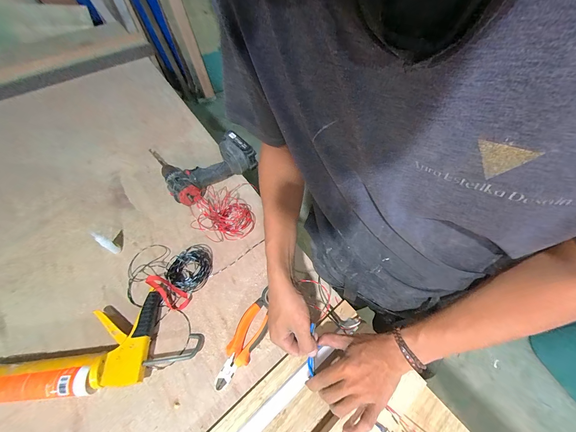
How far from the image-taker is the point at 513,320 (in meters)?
0.27

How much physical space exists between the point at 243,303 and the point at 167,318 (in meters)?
0.16

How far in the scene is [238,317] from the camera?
19.66 inches

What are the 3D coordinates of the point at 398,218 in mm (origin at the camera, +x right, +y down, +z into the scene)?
(123, 2, 273)

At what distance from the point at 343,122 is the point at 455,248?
20.6 centimetres

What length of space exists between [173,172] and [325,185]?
48.8 cm

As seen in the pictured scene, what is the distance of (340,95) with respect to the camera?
0.20m

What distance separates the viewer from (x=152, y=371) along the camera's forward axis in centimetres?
45.0

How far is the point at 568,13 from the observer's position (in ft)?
0.37

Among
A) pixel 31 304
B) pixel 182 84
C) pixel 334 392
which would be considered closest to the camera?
pixel 334 392

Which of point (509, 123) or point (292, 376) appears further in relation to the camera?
point (292, 376)

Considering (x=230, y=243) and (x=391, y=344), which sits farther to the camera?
(x=230, y=243)

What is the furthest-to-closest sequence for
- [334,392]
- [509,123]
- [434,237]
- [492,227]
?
[334,392] → [434,237] → [492,227] → [509,123]

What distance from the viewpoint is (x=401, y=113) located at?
0.618ft

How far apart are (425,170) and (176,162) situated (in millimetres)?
676

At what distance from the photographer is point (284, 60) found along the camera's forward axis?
0.21 metres

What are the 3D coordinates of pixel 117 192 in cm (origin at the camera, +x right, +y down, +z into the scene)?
(-48.4, -6.6, 69.8)

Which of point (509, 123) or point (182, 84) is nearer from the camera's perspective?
point (509, 123)

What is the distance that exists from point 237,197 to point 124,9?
1.75m

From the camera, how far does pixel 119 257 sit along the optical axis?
0.58 metres

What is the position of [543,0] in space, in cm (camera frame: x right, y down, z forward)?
(11.7, -9.9, 11.3)

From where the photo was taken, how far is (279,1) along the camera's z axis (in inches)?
7.20

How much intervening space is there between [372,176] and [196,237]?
48.0 cm
